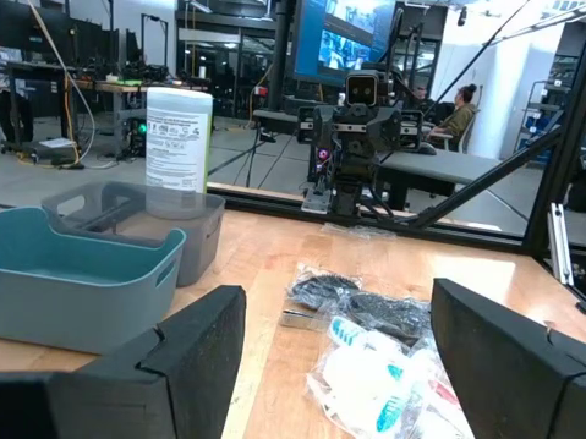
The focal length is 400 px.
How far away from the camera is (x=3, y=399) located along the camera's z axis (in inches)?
1.43

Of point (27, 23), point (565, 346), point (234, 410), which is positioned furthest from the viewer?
point (27, 23)

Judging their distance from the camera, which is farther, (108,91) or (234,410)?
(108,91)

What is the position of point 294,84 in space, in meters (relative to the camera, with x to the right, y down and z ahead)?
(0.004, -0.445, 1.313)

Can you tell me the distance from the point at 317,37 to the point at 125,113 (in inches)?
152.08

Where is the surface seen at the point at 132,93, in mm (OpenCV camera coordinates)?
(-1884, -1483, 4691)

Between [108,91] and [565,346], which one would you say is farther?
[108,91]

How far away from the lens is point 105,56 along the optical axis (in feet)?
14.766

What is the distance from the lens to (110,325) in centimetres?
32.6

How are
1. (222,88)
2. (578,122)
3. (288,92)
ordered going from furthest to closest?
(222,88) → (288,92) → (578,122)

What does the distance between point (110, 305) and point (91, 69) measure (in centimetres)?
480.4

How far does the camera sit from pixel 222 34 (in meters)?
4.714

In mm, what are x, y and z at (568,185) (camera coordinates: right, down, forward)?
(482, -60, 679)

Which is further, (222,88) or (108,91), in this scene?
(222,88)

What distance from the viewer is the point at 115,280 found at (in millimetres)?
453

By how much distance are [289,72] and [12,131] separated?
13.291 feet

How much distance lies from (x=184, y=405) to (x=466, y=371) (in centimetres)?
6.0

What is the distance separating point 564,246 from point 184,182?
648mm

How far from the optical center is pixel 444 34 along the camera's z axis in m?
4.164

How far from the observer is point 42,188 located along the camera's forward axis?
321.4cm

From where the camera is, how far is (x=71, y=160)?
3946mm

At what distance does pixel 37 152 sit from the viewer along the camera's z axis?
12.582 ft
